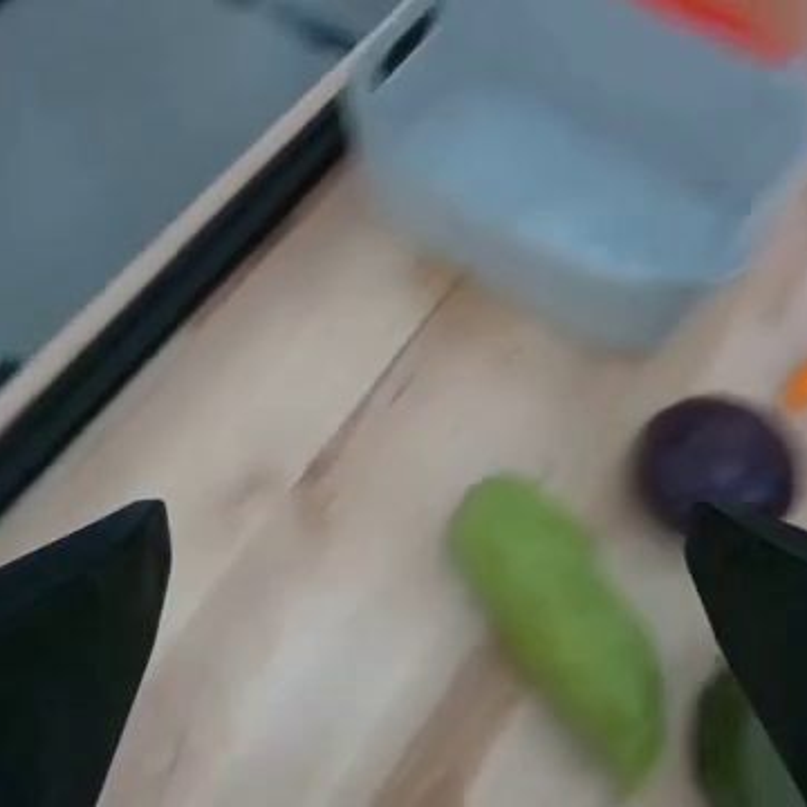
From the camera's perspective on the wrist, up or down to point at the green cucumber? Reply in plain English.
Answer:
For the fingers to point right at the green cucumber, the wrist-cam view says move down.
Is the separation between the purple round and the tool tip below 51 centimeters?
Answer:
Yes.
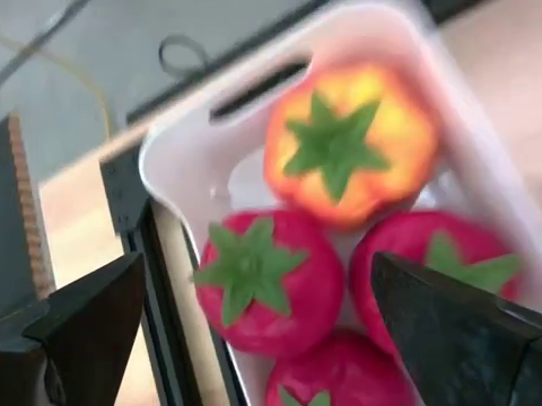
From the camera's perspective on the wrist, up or down to point at the white basket at [402, 35]? Reply in plain English.
Answer:
For the fingers to point right at the white basket at [402, 35], the wrist-cam view says move up.
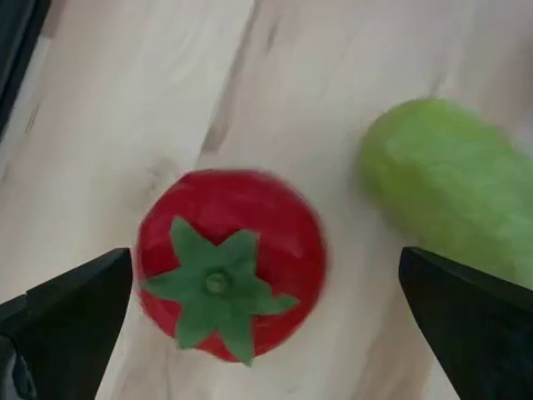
From the camera's perspective on the wrist, up or down to point at the cucumber at [475, 195]? Reply in plain English.
Answer:
For the fingers to point right at the cucumber at [475, 195], the wrist-cam view says move up.
